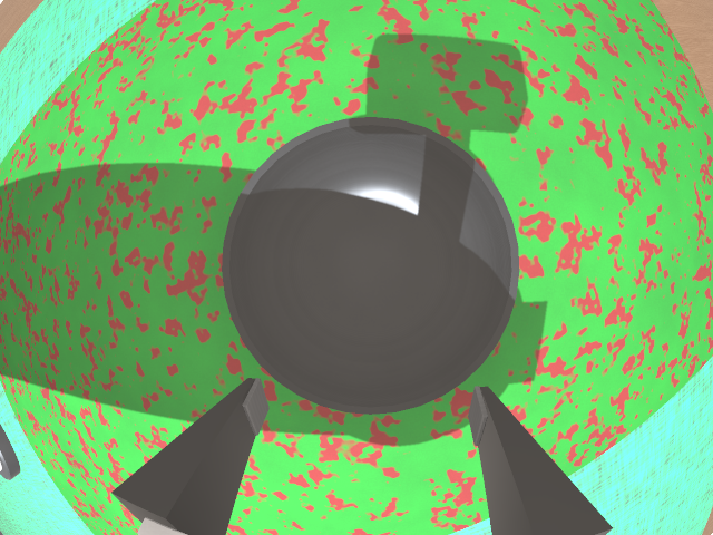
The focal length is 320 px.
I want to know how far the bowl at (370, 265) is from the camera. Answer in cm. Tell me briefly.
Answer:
Approximately 12.7cm.
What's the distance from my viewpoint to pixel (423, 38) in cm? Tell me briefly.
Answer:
I'd estimate 12.2cm.
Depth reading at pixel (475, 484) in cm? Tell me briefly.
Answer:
Roughly 13.6cm.
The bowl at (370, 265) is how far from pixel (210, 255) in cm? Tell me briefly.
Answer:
Best guess: 7.2cm.
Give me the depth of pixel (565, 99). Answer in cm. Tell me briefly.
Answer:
Its depth is about 11.9cm.
